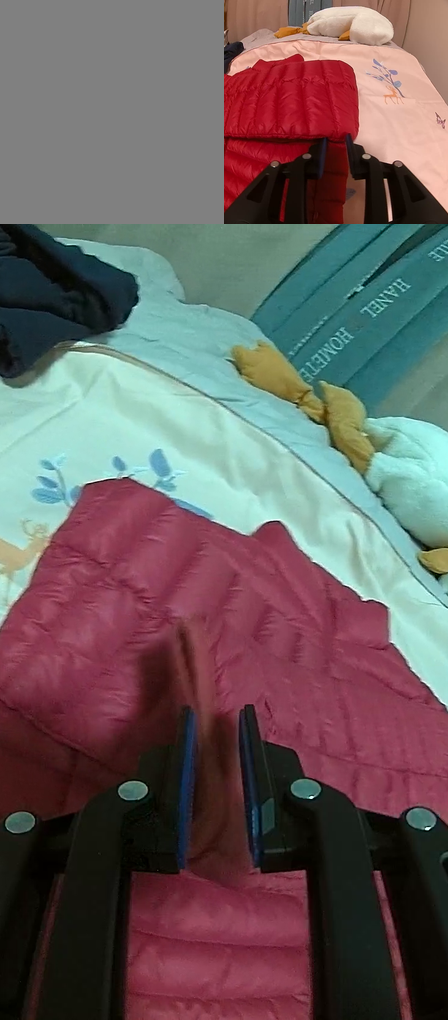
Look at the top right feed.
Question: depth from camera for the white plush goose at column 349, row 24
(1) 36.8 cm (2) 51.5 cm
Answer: (1) 36.8 cm

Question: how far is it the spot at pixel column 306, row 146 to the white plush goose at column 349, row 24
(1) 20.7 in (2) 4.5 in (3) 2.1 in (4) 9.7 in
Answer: (1) 20.7 in

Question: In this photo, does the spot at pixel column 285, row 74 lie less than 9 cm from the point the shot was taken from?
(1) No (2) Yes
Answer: (1) No

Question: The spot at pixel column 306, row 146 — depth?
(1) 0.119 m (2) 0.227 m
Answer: (1) 0.119 m

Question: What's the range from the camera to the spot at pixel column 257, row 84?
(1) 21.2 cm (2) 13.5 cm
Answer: (2) 13.5 cm

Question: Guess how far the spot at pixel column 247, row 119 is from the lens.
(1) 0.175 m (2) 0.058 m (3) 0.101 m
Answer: (3) 0.101 m

